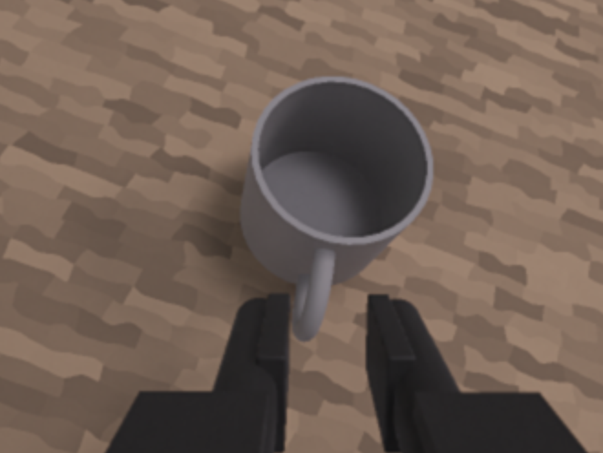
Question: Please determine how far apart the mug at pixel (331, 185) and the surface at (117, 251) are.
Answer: 125 mm

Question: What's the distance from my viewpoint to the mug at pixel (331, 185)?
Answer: 333 mm

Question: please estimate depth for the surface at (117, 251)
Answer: 305 mm

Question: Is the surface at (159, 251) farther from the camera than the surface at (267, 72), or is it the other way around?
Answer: The surface at (267, 72)

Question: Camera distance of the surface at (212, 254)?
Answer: 312 mm

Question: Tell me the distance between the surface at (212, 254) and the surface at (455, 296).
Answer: 141 mm

